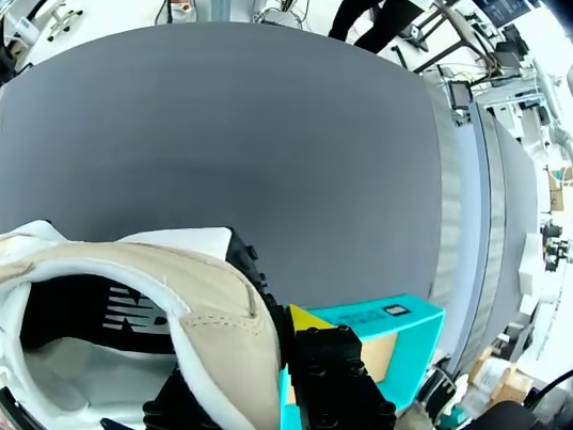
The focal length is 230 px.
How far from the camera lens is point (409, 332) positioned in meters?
0.467

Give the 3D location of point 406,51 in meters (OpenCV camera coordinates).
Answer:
(1.175, -1.555, 1.506)

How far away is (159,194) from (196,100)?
19.6 cm

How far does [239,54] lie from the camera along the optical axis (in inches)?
15.49

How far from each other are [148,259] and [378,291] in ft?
1.701

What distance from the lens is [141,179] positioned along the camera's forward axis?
352mm

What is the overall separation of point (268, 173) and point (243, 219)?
0.096 meters

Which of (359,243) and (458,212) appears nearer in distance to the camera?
(359,243)

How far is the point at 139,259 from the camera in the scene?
7.0 cm

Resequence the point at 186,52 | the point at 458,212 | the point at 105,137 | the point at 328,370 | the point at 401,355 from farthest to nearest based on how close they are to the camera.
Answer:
the point at 458,212, the point at 401,355, the point at 186,52, the point at 105,137, the point at 328,370

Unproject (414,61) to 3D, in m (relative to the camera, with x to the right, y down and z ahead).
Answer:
(1.258, -1.468, 1.528)

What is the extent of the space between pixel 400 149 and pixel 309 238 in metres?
0.325

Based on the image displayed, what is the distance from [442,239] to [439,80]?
1474 millimetres

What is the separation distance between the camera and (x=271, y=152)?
0.414 m

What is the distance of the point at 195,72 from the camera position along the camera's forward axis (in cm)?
37.1

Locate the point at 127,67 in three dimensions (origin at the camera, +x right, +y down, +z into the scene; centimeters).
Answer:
(-34.6, -33.6, 32.8)

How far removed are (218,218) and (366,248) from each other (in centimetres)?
31.6

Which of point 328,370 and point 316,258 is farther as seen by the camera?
point 316,258

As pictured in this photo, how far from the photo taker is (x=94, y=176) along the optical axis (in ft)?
1.059

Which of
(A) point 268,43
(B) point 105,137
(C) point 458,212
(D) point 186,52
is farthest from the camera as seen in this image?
(C) point 458,212

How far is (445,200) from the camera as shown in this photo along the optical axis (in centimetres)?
54.8

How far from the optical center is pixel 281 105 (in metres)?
0.418

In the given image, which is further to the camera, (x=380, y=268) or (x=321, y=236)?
(x=380, y=268)
